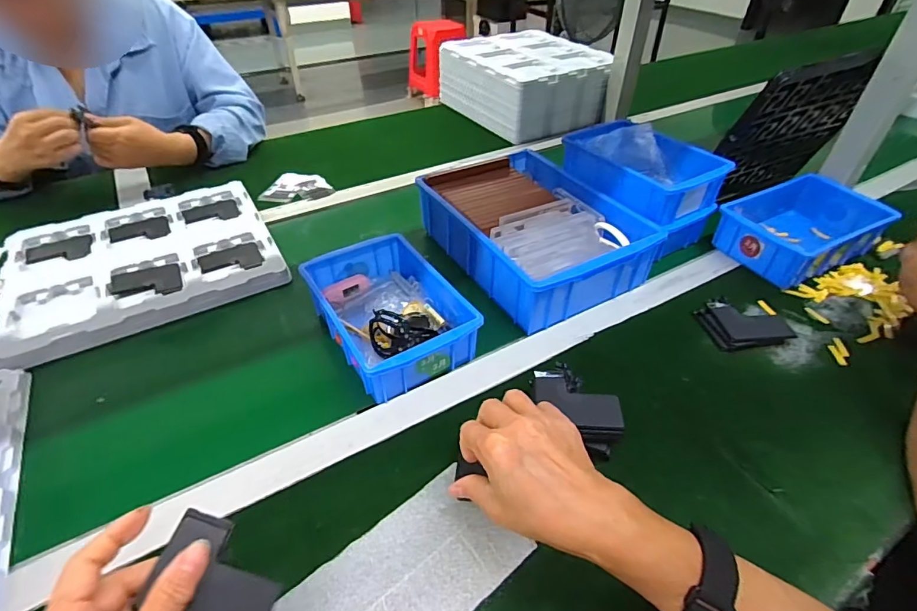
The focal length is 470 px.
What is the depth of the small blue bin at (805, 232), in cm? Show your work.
Opposite edges: (731, 259), (884, 203)
Physical size ≈ 24.3 cm
Apparent size = √((884 − 731)² + (259 − 203)²) = 163 px
Depth = focal length × physical size ÷ apparent size = 470 × 24.3 ÷ 163 = 70.1 cm
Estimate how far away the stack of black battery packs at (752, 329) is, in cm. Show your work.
Opposite edges: (695, 312), (795, 338)
Physical size ≈ 12.7 cm
Apparent size = √((795 − 695)² + (338 − 312)²) = 103 px
Depth = focal length × physical size ÷ apparent size = 470 × 12.7 ÷ 103 = 58.0 cm
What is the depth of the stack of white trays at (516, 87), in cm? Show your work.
Opposite edges: (439, 88), (607, 87)
Physical size ≈ 38.8 cm
Apparent size = √((607 − 439)² + (88 − 87)²) = 168 px
Depth = focal length × physical size ÷ apparent size = 470 × 38.8 ÷ 168 = 108.5 cm
